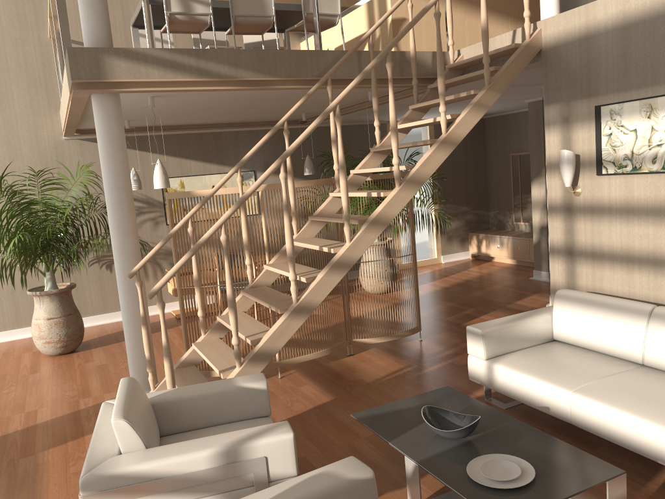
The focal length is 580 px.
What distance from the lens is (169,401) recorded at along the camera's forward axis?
3.08m

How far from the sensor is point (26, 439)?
411 centimetres

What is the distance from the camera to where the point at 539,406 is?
341cm

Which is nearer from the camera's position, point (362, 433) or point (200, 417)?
point (200, 417)

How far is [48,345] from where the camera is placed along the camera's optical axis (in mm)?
6029

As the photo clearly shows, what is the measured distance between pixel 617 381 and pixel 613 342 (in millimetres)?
450

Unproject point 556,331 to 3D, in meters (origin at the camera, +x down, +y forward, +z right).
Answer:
(0.57, 4.02, 1.56)

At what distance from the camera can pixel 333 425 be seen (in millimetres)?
3904

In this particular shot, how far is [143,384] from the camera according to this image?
14.8 ft

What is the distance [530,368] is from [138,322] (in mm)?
2869

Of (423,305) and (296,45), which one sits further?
(296,45)

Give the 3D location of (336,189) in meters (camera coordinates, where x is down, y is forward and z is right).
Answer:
(-0.51, 4.85, 0.04)

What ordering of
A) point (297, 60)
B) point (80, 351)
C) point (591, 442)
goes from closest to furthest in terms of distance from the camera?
point (591, 442) < point (297, 60) < point (80, 351)

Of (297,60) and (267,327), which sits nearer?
(267,327)

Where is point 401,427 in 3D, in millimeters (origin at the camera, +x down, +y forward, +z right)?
(962, 3119, 375)

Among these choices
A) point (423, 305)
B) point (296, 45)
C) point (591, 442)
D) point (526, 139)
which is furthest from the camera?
point (526, 139)

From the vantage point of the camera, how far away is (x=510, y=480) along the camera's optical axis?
98.9 inches

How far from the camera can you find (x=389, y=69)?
388cm

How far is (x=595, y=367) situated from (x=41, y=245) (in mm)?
5397

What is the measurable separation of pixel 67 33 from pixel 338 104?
2.32 meters

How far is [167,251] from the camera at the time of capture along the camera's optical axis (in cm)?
777

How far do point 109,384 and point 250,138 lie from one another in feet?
13.8

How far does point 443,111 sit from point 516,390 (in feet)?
6.42
